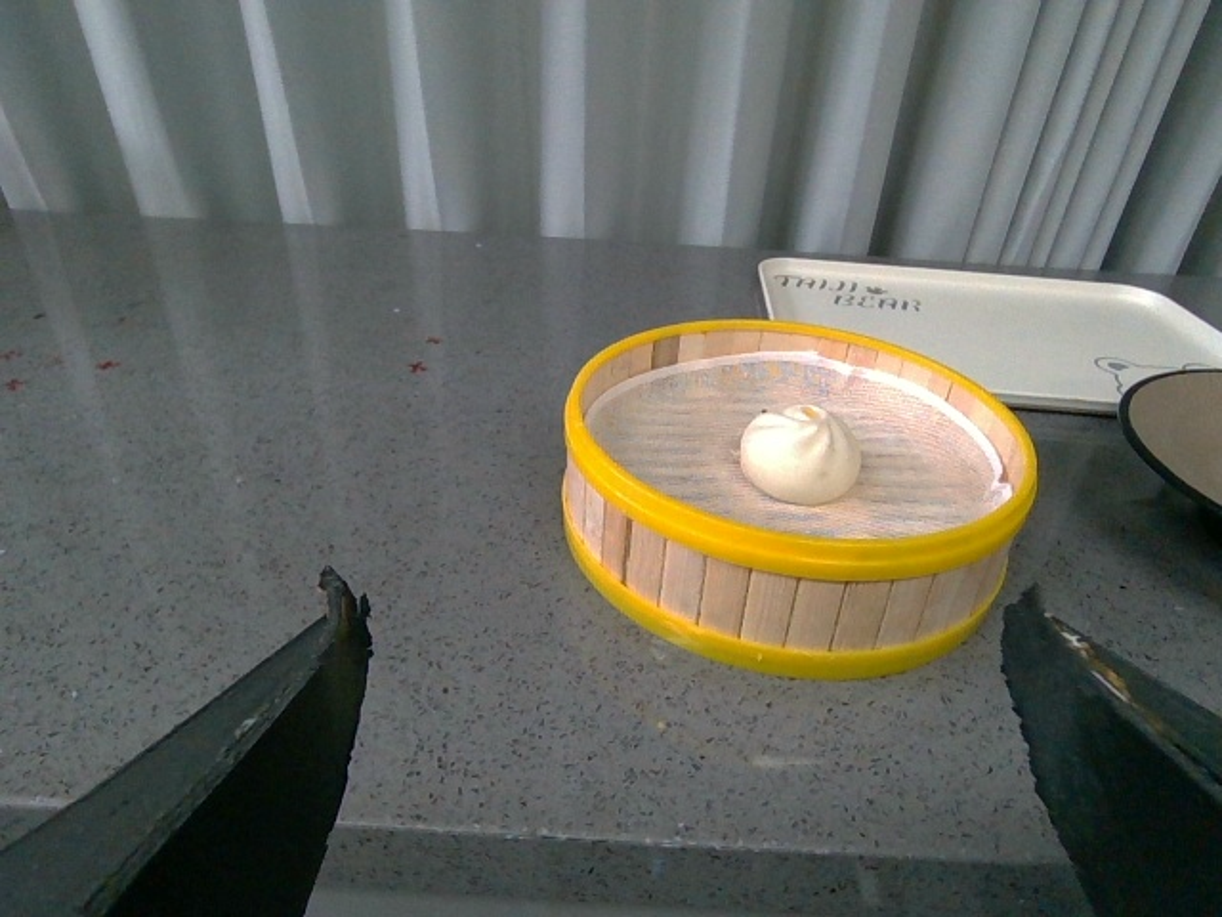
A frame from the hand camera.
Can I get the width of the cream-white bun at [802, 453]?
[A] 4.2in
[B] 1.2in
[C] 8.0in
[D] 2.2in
D
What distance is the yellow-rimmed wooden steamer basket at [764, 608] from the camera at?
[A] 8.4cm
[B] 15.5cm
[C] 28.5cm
C
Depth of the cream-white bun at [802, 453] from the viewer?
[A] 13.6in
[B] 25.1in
A
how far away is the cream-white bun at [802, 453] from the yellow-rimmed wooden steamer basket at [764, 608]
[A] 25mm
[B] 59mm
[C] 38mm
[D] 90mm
D
